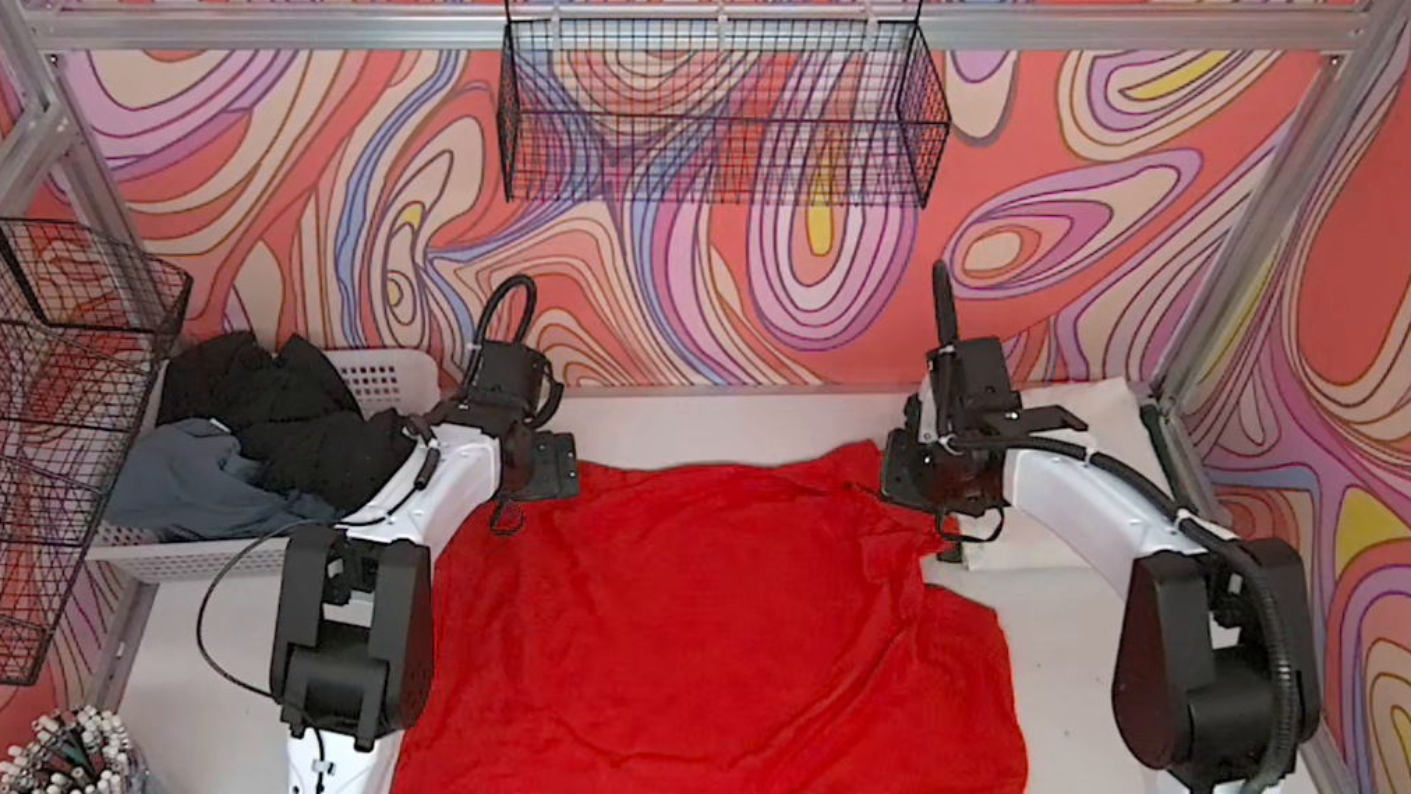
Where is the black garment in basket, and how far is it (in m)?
(299, 415), 1.079 m
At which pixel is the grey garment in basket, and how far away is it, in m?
(179, 482), 1.013 m
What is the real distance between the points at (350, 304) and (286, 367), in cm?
12.0
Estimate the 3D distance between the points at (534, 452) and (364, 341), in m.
0.327
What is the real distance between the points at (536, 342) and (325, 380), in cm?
25.4
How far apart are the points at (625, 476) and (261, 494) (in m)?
0.382
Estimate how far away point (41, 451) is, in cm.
95.5
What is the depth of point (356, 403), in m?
1.154
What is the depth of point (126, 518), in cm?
101.8
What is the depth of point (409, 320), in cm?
120.9
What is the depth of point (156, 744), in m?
1.011
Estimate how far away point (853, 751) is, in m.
0.934
